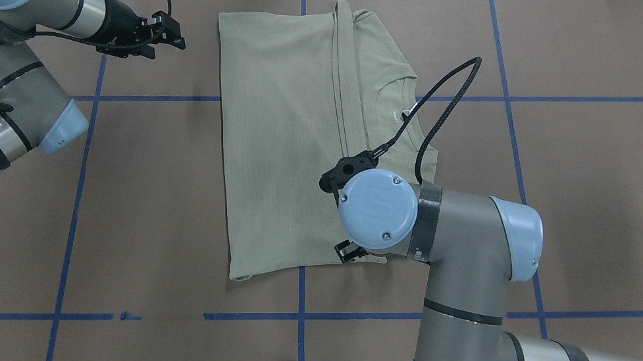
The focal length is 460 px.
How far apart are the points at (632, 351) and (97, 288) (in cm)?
87.7
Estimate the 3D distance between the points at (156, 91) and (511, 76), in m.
0.706
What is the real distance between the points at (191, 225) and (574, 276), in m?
0.667
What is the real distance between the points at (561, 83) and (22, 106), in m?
0.933
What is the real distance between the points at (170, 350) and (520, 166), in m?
0.689
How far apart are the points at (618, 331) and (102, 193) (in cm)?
91.0
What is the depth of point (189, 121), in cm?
88.8
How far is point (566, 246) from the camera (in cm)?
79.9
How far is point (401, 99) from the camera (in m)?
0.890
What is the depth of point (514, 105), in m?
0.897
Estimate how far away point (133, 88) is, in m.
0.899
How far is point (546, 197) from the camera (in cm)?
83.0
